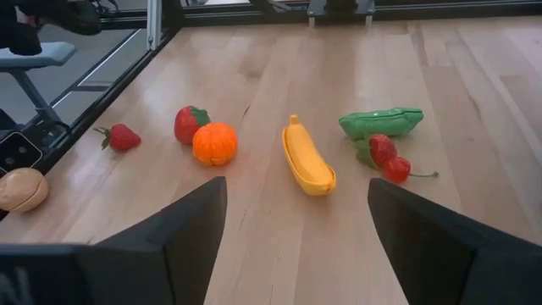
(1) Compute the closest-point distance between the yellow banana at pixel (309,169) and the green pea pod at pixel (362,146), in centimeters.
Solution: 5cm
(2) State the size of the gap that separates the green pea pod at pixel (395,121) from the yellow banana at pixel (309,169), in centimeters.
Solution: 4cm
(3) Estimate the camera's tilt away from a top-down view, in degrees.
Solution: 44°
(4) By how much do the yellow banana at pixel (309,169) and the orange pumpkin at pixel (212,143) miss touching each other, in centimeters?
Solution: 5cm
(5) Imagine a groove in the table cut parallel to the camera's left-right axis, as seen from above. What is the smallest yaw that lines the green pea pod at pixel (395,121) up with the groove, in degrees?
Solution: 5°
